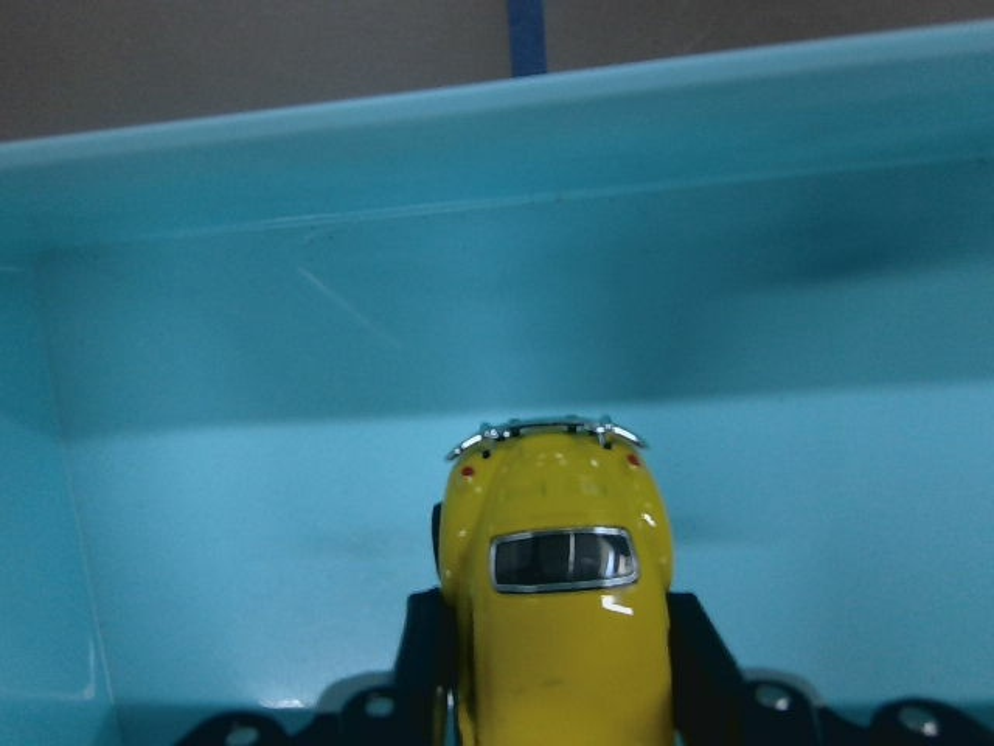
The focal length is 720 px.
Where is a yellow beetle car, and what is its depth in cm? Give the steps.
Pixel: (553, 524)
Endpoints: (442, 582), (670, 580)
Span in the image = √((670 - 442)² + (582 - 580)²) = 228 px
Physical span ≈ 4.5 cm
Distance = focal length × physical span / span in the image = 720 × 4.5 / 228 = 14.2 cm
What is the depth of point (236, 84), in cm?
21.6
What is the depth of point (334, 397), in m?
0.224
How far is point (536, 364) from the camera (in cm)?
21.3
